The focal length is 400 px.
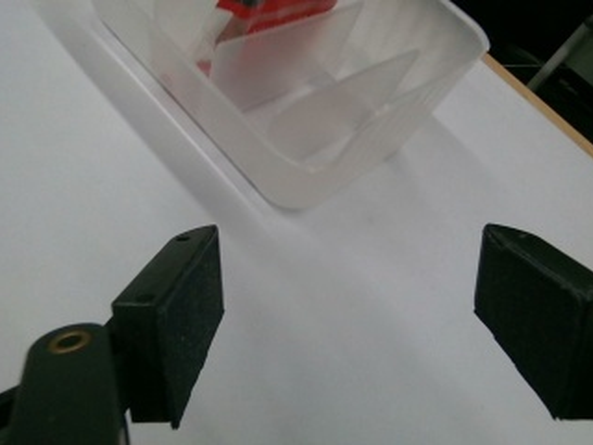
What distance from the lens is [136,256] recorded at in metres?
0.204

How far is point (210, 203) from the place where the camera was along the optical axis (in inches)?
9.11

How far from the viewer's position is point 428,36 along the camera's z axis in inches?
10.02

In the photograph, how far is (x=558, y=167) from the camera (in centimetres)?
34.4

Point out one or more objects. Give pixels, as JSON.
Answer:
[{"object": "red packet", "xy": [280, 13]}, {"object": "container", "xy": [312, 156]}]

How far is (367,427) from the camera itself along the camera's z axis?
0.624 ft

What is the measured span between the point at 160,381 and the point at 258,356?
0.428ft

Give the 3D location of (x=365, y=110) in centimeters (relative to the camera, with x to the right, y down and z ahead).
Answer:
(4.7, -7.6, 26.9)

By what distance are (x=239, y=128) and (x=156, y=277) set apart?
0.144 meters

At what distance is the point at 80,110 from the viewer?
0.790ft

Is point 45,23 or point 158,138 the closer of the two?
point 158,138

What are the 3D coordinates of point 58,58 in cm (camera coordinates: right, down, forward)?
(-14.9, -10.3, 25.7)

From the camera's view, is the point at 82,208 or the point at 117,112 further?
the point at 117,112

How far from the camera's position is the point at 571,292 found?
0.067m

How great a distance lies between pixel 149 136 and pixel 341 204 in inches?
4.90

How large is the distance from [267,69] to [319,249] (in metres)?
0.119

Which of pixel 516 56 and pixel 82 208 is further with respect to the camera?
pixel 516 56

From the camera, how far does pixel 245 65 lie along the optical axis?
9.35 inches
